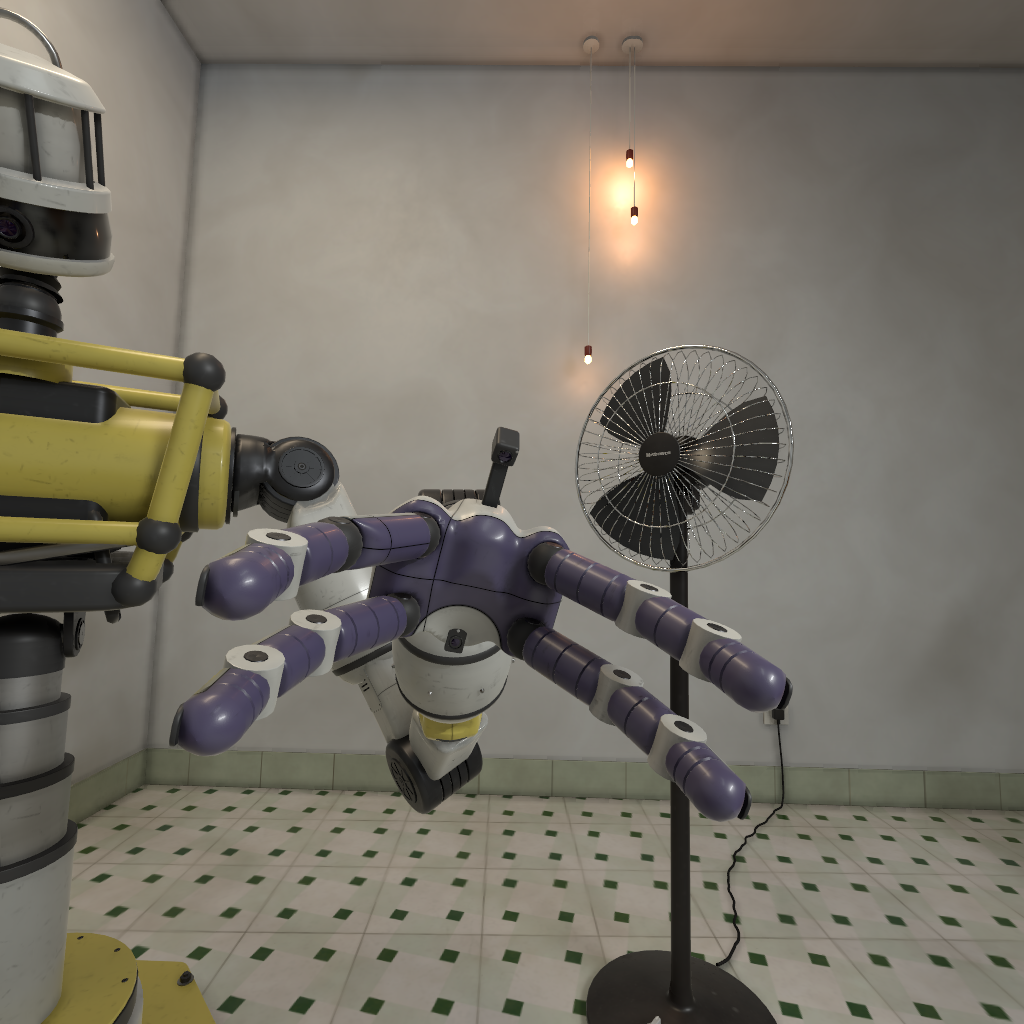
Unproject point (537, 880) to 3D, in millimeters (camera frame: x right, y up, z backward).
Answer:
(64, -922, -1358)

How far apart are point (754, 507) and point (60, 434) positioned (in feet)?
6.22

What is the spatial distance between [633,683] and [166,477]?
2.243 ft

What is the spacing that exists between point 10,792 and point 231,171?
2.19m

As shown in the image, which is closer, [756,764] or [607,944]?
[607,944]

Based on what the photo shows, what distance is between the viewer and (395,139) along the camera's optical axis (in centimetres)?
207.6

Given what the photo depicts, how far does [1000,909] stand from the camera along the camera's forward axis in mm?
1283

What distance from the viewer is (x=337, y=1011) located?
953 millimetres

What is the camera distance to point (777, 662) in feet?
6.16

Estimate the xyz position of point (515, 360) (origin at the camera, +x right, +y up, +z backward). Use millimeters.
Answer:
(13, 555, -1990)

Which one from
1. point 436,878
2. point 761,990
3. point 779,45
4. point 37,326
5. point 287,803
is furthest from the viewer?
point 779,45

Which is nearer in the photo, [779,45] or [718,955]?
[718,955]

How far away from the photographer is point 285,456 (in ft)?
2.85

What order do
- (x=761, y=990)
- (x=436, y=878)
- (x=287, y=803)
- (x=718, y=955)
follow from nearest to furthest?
1. (x=761, y=990)
2. (x=718, y=955)
3. (x=436, y=878)
4. (x=287, y=803)

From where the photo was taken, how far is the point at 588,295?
1912mm

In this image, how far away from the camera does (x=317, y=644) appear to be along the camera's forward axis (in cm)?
29.0

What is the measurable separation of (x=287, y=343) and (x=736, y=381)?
165.3cm

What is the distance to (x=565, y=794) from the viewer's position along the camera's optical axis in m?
1.84

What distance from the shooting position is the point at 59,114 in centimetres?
65.6

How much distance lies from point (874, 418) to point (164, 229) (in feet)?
8.59

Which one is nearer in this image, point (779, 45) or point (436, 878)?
point (436, 878)

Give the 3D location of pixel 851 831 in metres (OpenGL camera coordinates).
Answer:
(1.030, -0.969, -1.647)

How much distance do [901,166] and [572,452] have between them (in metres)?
1.65
